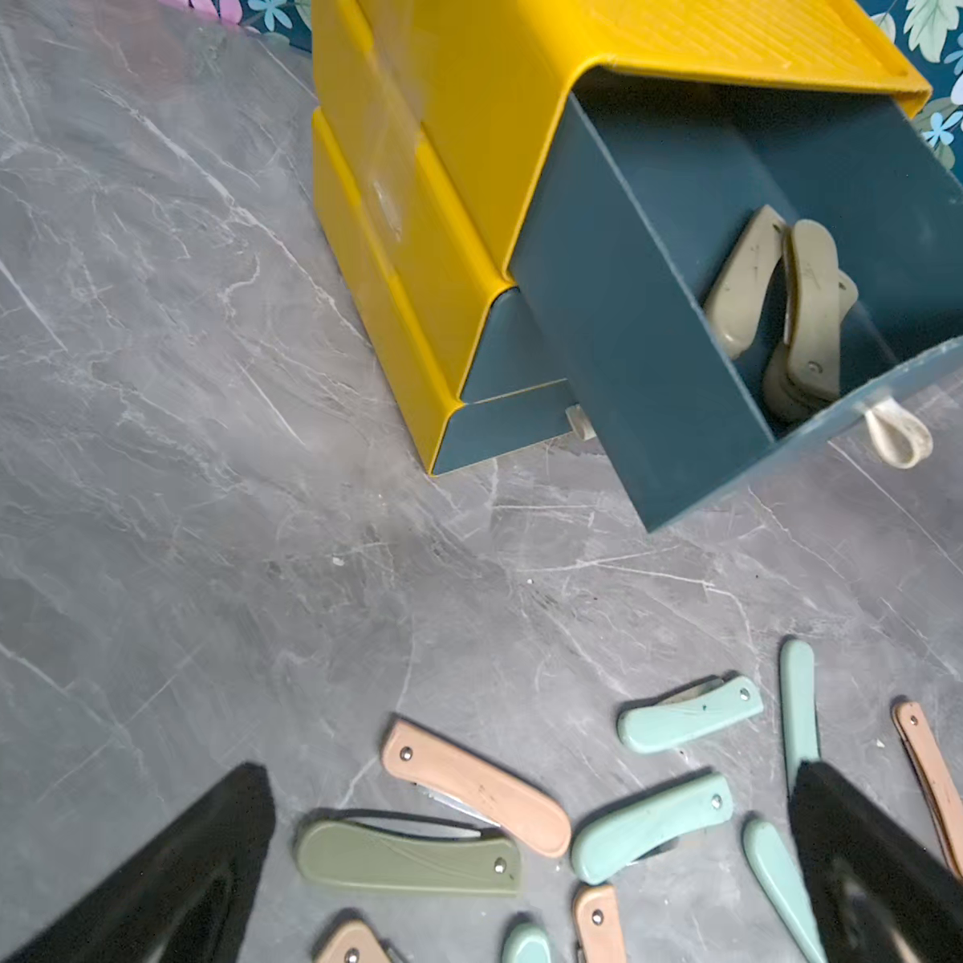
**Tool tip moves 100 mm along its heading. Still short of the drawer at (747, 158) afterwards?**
Yes.

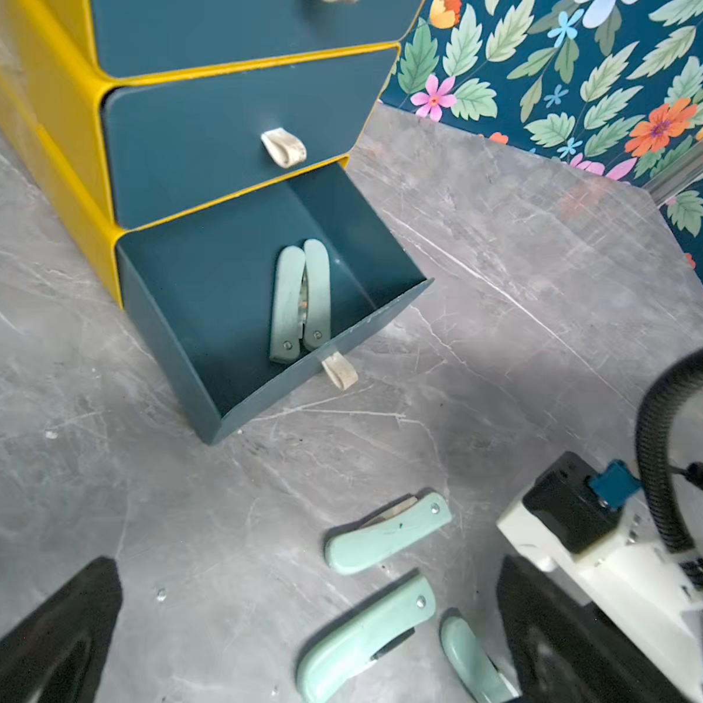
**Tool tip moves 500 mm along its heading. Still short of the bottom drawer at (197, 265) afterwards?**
No.

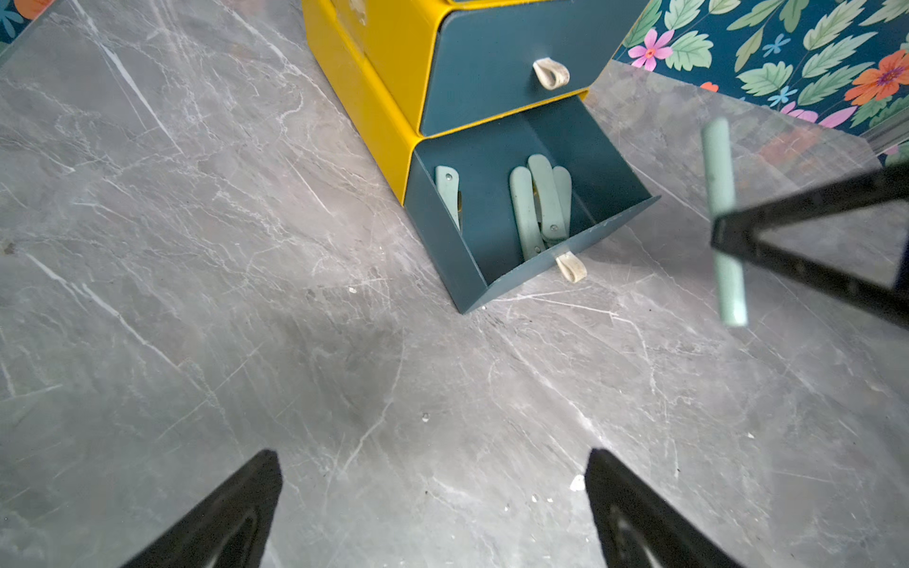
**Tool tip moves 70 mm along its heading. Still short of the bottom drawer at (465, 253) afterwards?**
Yes.

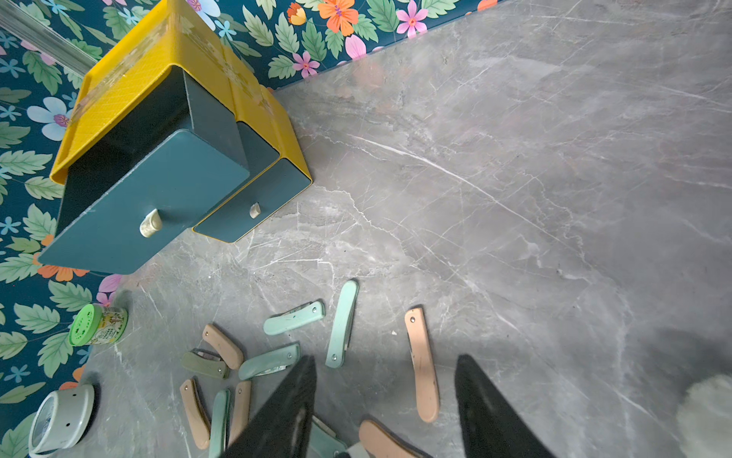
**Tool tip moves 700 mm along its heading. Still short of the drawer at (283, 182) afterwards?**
No.

